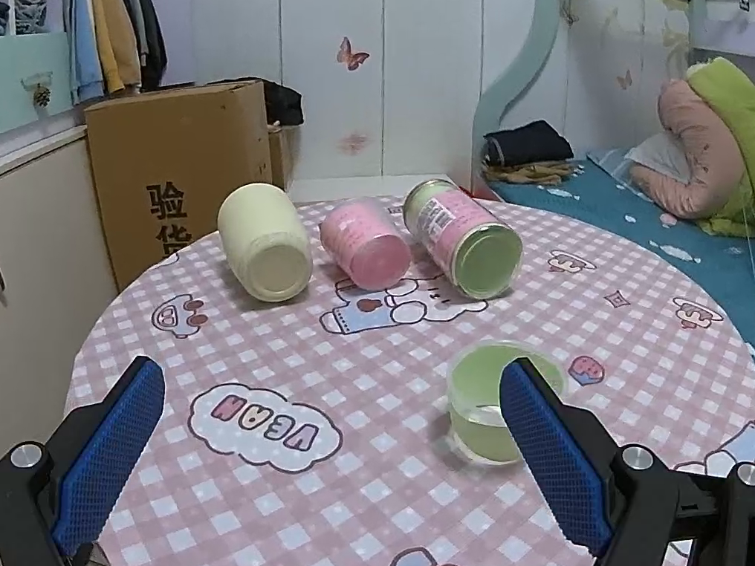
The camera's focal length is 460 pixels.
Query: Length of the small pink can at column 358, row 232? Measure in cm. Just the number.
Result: 8.7
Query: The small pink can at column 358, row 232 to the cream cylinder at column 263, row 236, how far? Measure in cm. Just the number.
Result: 8.1
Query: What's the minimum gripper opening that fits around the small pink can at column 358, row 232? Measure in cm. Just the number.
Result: 5.9
